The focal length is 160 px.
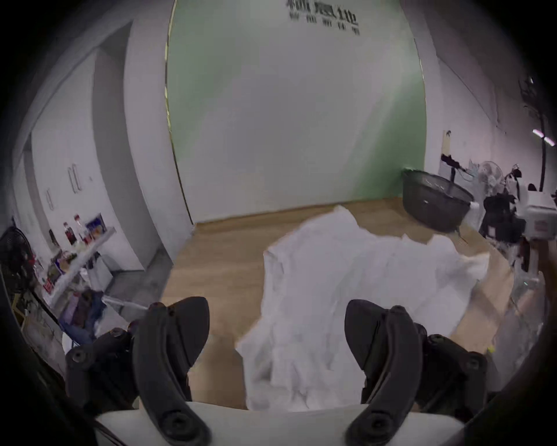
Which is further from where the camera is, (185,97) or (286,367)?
(185,97)

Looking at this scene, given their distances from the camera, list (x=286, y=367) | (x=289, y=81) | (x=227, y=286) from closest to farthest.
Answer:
1. (x=286, y=367)
2. (x=227, y=286)
3. (x=289, y=81)

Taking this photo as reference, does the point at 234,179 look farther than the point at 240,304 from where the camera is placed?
Yes

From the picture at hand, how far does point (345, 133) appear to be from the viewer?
0.515m

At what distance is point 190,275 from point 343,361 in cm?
36.7

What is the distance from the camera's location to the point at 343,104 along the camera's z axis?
459mm

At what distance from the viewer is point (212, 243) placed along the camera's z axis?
0.466 meters

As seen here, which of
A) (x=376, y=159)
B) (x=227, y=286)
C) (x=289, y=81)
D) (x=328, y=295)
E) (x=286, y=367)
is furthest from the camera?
(x=376, y=159)

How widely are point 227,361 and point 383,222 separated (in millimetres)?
590

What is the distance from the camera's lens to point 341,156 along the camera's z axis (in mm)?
555

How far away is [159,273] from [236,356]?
1.612m

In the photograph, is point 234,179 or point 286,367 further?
point 234,179

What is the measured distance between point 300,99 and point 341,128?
17.8 centimetres

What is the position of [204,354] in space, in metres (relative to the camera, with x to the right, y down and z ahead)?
(-0.122, 0.215, 0.199)

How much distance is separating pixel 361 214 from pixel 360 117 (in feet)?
1.227

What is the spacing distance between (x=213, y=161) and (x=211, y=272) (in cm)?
34.5

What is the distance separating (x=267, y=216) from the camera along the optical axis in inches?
23.10

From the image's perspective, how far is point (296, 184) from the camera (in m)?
0.579

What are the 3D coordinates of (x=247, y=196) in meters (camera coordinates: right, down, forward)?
(-0.108, -0.096, 0.565)

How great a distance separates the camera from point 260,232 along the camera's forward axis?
1.644 feet

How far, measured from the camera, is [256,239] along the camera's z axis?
0.472 metres

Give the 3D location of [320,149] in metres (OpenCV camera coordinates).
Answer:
(0.147, -0.261, 0.532)

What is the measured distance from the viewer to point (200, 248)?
44.6 centimetres
